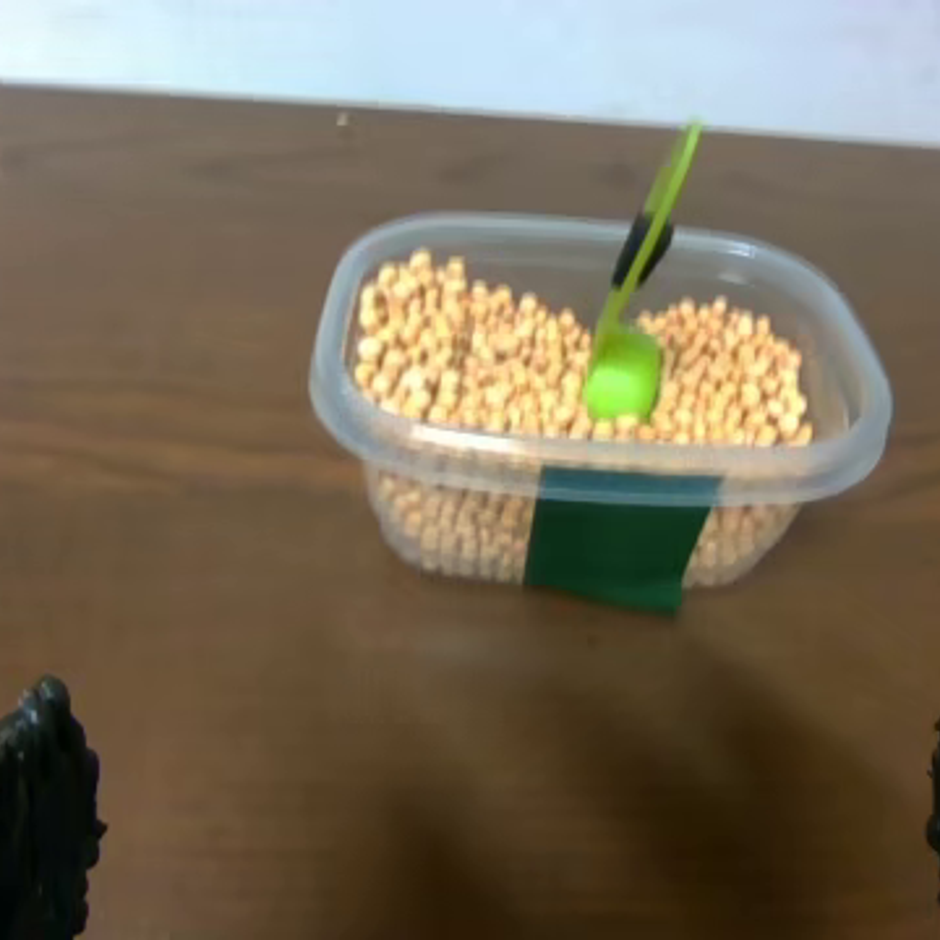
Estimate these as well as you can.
tool tip to the small green scoop at <622, 379>, distance please
A rough figure will do. Spell it out.
seven inches
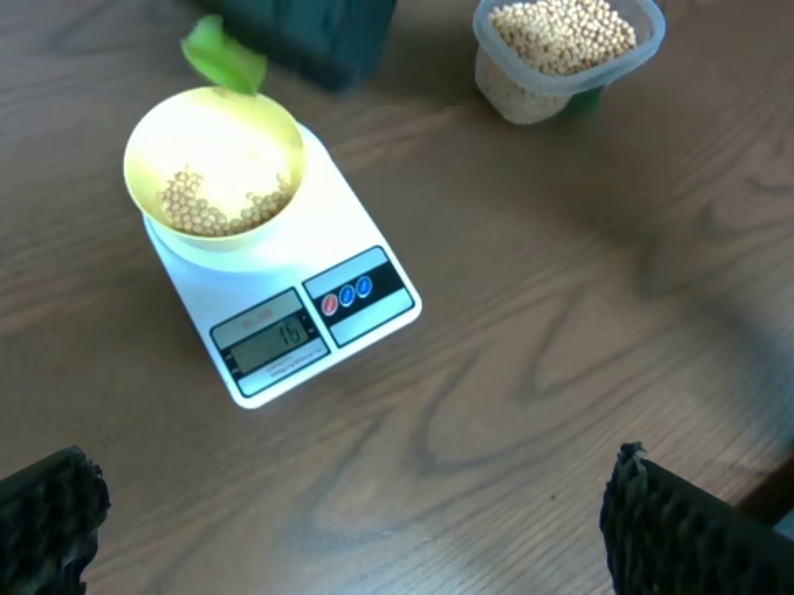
tool tip to the display at <283, 336>, distance please
A rough figure will do. Spell it out.
eleven inches
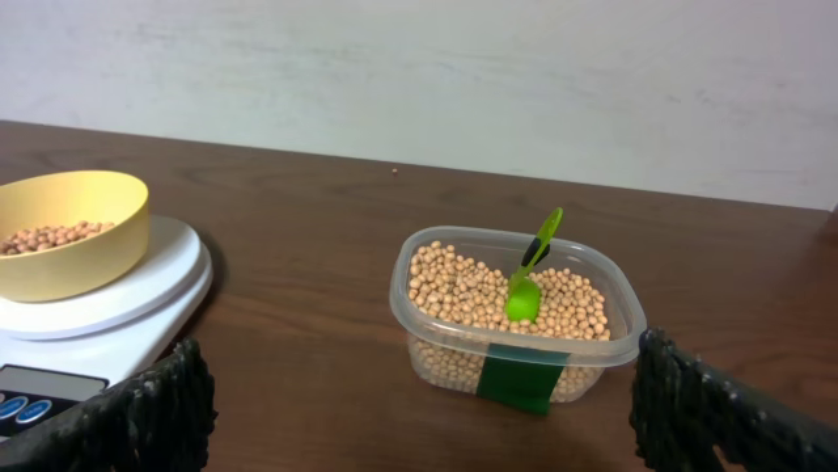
tool tip to the small green scoop at <525, 294>, distance please
A rough figure will do. Spell it out.
eight inches
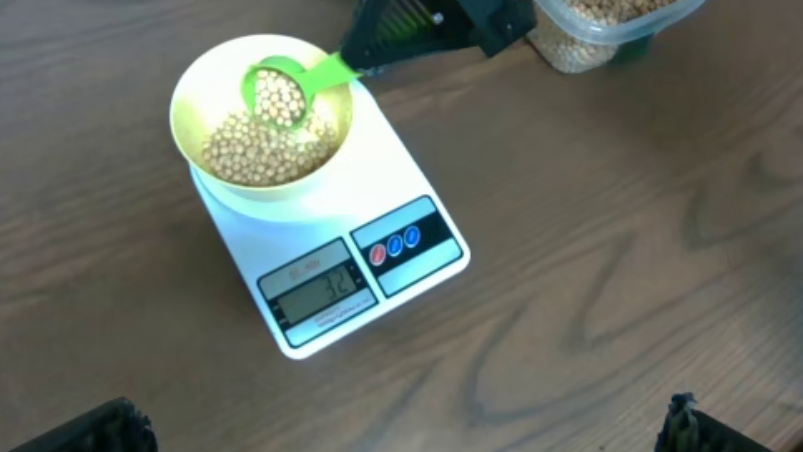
tool tip to the display at <330, 288>, distance please
A rough figure will do. Spell it out.
eleven inches
